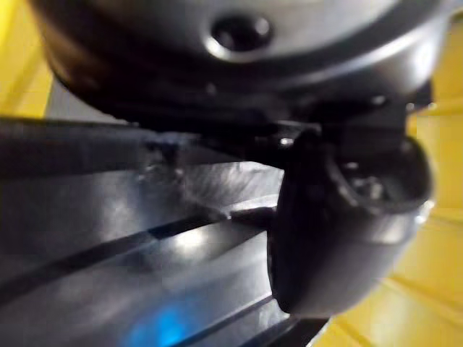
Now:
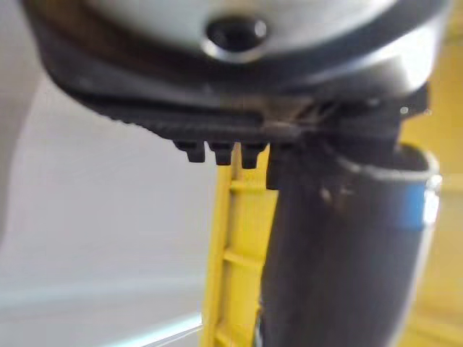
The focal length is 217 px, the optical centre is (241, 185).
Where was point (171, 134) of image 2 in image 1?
on the gripper
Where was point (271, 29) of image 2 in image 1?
moved
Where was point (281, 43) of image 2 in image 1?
moved
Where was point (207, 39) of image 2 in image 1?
moved
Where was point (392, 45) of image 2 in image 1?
on the gripper
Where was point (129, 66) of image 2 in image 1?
on the gripper
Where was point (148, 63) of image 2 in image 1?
on the gripper
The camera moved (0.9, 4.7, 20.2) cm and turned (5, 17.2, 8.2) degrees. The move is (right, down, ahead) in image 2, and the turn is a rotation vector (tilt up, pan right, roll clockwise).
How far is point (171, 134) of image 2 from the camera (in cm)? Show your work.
Match in image 1: it moves with the camera, so can't triangulate
Depth ~ 6.4 cm
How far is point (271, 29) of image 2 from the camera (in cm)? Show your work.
Match in image 1: it moved, so can't triangulate
Depth ~ 4.8 cm
